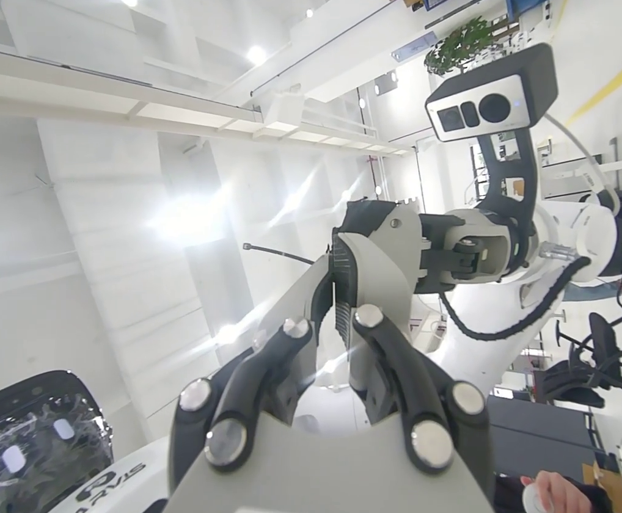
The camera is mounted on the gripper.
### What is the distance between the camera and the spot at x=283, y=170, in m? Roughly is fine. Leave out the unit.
5.6

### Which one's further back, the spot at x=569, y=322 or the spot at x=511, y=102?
spot at x=569, y=322

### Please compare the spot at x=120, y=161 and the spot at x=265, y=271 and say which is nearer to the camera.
spot at x=120, y=161

